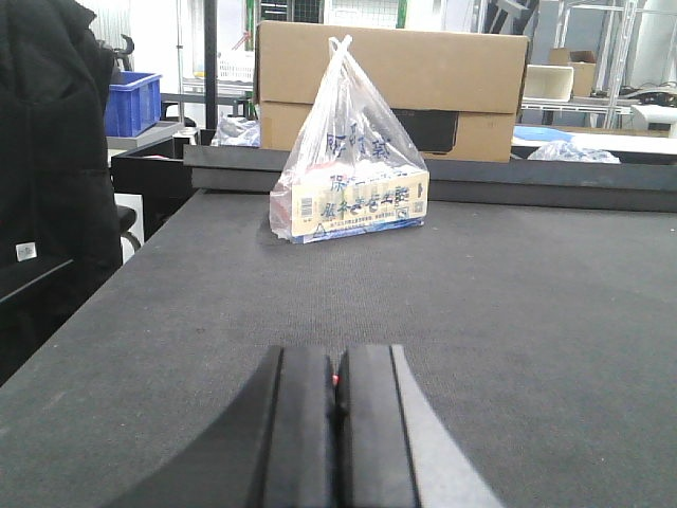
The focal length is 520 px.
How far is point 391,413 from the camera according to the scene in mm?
87

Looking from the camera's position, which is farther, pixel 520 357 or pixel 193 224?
pixel 193 224

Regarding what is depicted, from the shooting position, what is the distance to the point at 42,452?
0.323 m

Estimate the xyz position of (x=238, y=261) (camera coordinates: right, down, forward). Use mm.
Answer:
(-105, 38, 628)

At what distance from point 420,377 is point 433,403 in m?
0.033

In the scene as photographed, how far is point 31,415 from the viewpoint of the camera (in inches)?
14.05

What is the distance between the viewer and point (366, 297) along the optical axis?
548 millimetres

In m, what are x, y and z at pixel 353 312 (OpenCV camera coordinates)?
(0.027, 0.081, 0.515)

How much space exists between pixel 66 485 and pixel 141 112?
1328 millimetres

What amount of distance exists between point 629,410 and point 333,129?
46.7 cm

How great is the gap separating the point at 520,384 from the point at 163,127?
136.8 centimetres

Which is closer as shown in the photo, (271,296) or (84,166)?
(271,296)

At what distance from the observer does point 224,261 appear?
2.055ft

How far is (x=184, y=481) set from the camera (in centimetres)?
6.8

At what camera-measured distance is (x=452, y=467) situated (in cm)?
7.4

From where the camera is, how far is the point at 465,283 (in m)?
0.596

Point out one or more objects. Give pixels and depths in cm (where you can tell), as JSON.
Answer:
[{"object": "large cardboard box", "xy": [391, 74], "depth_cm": 87.5}, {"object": "black jacket", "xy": [53, 159], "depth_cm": 89.9}, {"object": "blue crate", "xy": [132, 101], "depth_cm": 141.0}, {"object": "clear plastic bag", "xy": [354, 180]}, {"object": "dark grey mat", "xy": [529, 319], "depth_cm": 52.1}]

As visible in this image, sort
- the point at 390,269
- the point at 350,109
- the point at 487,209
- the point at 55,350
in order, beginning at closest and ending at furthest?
the point at 55,350 < the point at 390,269 < the point at 350,109 < the point at 487,209
